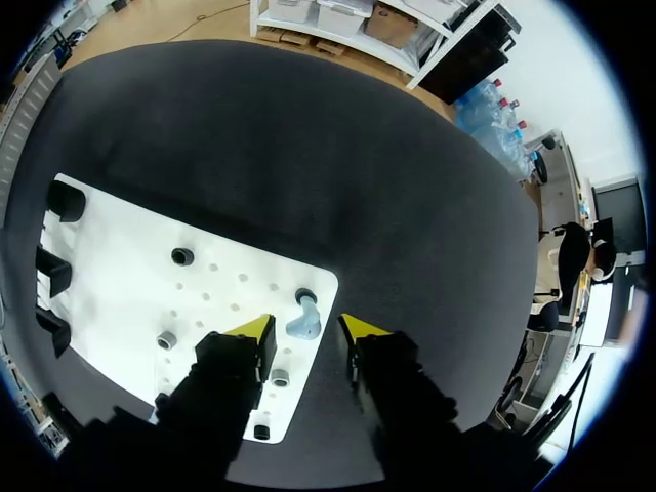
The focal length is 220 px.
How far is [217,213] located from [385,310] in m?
0.136

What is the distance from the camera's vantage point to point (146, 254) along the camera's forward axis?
0.113 metres

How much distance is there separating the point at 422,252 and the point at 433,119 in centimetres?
14.4

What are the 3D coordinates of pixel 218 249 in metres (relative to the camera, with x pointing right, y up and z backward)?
(-0.059, -0.006, -0.124)

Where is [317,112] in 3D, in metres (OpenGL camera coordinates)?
(0.002, 0.100, -0.151)

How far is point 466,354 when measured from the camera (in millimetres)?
168

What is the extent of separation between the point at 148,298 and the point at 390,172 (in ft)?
0.660

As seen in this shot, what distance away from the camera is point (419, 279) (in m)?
0.158

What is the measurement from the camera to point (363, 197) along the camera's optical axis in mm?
152

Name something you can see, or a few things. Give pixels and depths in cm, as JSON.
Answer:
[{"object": "earbud", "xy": [302, 328], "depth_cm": 9.9}]

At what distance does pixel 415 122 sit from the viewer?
0.171m

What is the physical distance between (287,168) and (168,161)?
0.296 feet

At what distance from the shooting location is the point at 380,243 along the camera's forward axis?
0.499ft

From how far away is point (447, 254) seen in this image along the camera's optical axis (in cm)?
16.6

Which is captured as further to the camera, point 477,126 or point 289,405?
point 477,126

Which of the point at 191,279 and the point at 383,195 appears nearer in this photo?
the point at 191,279

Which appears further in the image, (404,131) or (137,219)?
(404,131)

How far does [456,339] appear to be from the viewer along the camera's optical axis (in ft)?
0.540
